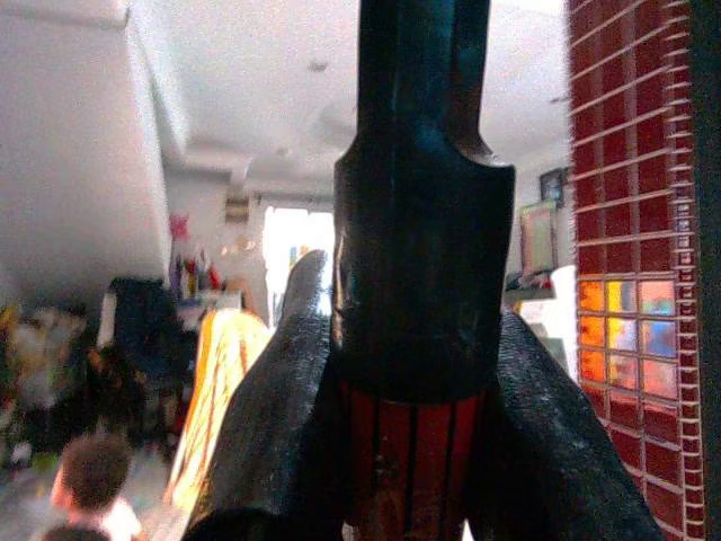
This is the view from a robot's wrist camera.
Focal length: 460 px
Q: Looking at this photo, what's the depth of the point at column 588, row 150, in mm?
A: 632 mm
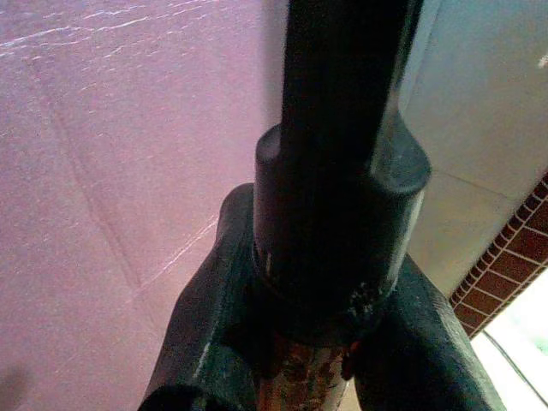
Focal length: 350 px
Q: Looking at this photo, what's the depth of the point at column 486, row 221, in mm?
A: 464 mm
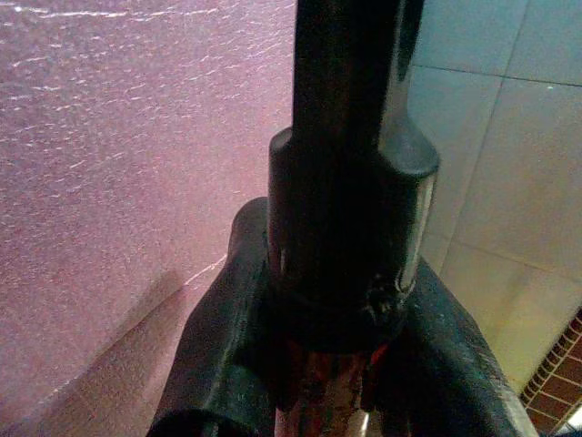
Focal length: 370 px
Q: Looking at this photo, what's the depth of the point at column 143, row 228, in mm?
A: 119 mm
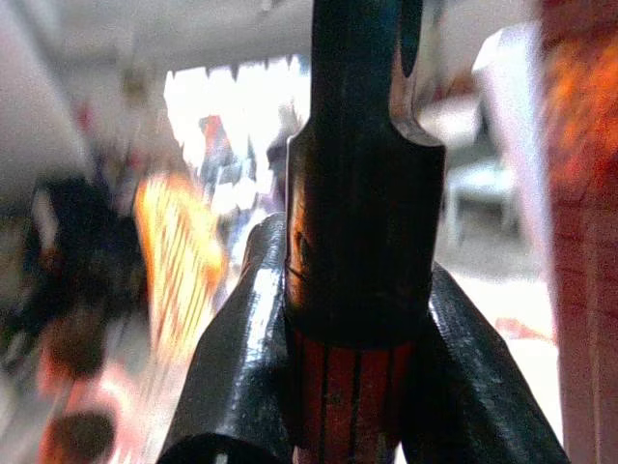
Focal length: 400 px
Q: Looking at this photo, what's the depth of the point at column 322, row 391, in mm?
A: 61 mm
